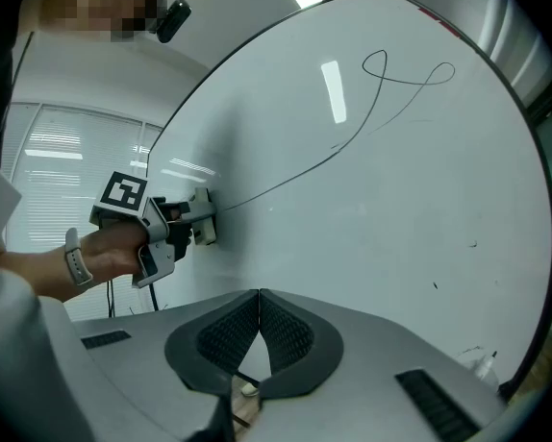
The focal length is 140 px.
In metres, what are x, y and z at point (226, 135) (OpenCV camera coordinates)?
(-0.101, -0.177, 0.263)

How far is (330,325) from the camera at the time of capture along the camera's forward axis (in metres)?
0.06

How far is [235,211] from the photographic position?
0.25 metres

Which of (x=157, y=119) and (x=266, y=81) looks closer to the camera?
(x=266, y=81)

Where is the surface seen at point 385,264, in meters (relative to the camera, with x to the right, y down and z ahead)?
(0.123, 0.050, 0.141)

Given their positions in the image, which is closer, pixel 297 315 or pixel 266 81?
pixel 297 315

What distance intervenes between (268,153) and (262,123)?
0.06m

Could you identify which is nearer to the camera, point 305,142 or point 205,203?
point 305,142

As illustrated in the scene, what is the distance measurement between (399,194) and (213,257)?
1.050ft

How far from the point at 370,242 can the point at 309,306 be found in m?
0.11

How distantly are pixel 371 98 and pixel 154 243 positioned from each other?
348 mm

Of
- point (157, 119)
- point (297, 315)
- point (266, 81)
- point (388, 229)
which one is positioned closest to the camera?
point (297, 315)

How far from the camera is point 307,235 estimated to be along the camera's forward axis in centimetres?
18.7

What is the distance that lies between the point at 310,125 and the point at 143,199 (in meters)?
0.25

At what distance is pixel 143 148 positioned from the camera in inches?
37.62

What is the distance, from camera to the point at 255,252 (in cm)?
22.8

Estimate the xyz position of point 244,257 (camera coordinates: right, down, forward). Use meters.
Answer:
(-0.053, 0.063, 0.239)

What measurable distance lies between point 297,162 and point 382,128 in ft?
0.39

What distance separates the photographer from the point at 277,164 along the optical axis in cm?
20.7

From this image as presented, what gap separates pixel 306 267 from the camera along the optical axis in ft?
0.61

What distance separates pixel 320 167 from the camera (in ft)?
0.58

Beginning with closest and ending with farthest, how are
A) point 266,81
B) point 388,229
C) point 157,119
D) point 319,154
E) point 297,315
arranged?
point 297,315
point 388,229
point 319,154
point 266,81
point 157,119

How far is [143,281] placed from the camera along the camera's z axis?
136mm
